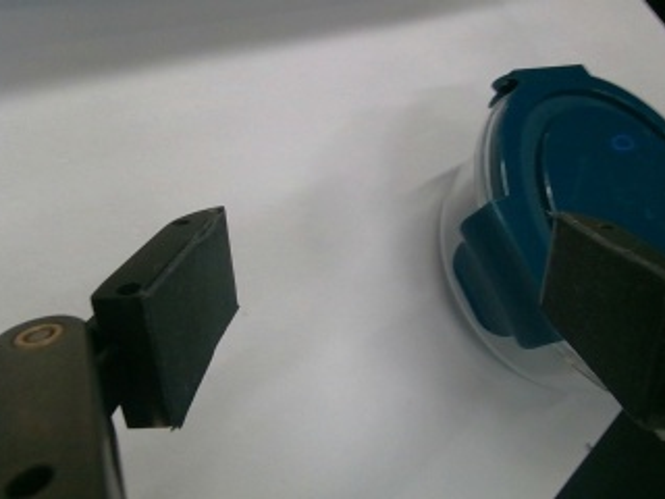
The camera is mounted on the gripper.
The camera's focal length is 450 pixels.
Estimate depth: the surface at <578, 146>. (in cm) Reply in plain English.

The depth of the surface at <578, 146> is 17.5 cm.

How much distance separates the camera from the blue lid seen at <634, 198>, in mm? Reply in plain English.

The camera is separated from the blue lid seen at <634, 198> by 175 mm.

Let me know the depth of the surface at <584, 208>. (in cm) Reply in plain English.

The distance between the lens and the surface at <584, 208> is 16.3 cm.

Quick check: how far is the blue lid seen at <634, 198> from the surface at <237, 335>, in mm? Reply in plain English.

The direct distance between the blue lid seen at <634, 198> and the surface at <237, 335> works out to 166 mm.

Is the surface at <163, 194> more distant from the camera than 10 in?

no

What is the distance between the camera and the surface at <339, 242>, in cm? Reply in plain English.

The surface at <339, 242> is at a depth of 19.9 cm.

